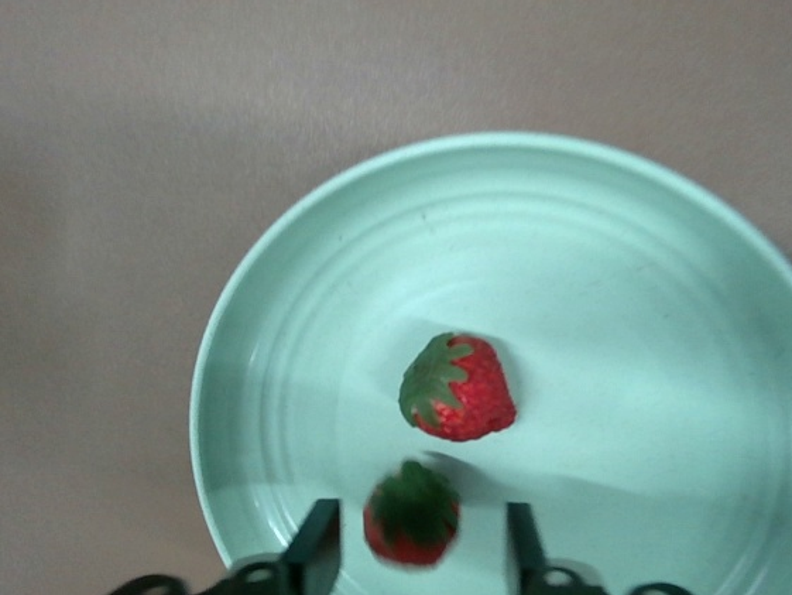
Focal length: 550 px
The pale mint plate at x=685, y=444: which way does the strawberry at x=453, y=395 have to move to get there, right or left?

Right.

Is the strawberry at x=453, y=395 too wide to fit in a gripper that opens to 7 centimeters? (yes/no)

No.

